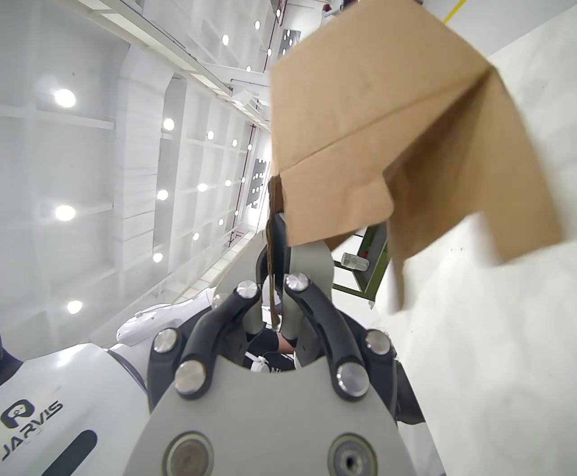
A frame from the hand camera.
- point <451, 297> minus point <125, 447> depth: 9.6 centimetres.
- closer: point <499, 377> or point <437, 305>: Point <499, 377>.
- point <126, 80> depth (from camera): 321.8 centimetres.
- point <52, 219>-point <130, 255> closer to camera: Point <52, 219>.
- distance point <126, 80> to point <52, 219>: 240.9 centimetres.
